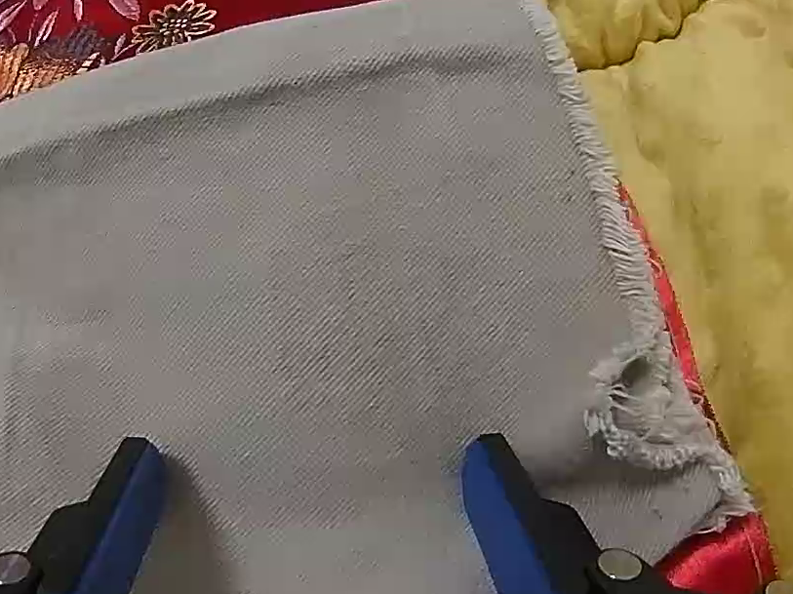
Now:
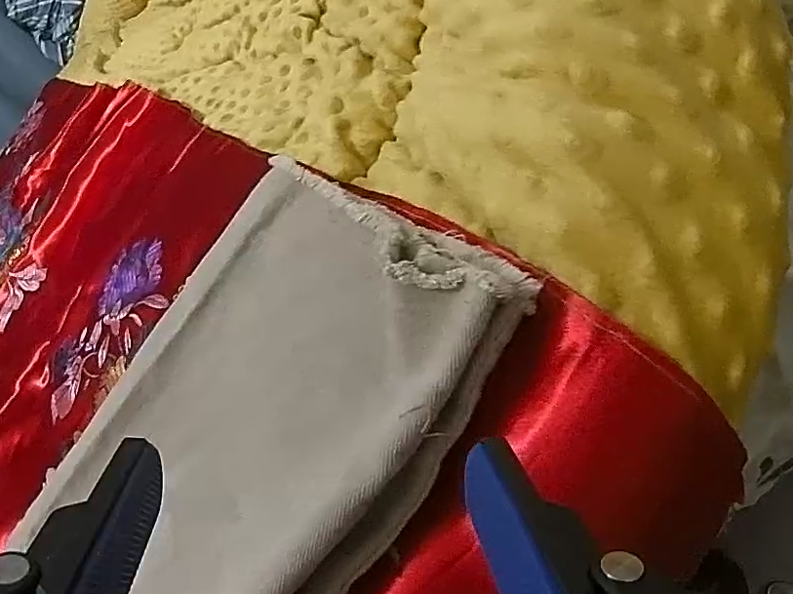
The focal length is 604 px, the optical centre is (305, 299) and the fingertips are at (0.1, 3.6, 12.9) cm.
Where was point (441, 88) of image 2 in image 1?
[748, 107]
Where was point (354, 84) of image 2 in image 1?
out of view
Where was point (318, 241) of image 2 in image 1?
[519, 190]
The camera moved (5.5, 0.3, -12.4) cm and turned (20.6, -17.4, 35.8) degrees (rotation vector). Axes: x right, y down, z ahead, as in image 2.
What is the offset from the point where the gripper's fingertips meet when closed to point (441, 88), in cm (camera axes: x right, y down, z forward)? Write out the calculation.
Match in image 1: (748, 107)
Lens distortion: too large to triangulate
Estimated depth ≈ 22.7 cm
Right of the camera ≈ 5.5 cm
Down from the camera ≈ -8.5 cm
Offset = (right, down, depth) - fingertips = (5.5, -8.5, 22.7) - (0.1, 3.6, 12.9) = (5.4, -12.1, 9.8) cm
Is that point where the fingertips would close? no
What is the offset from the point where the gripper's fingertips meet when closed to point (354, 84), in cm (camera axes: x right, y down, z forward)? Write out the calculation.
Match in image 1: out of view, so can't triangulate
Estimated depth ≈ 30.9 cm
Right of the camera ≈ 2.7 cm
Down from the camera ≈ -11.6 cm
Offset = (right, down, depth) - fingertips = (2.7, -11.6, 30.9) - (0.1, 3.6, 12.9) = (2.6, -15.2, 18.0) cm
Is that point where the fingertips would close? no
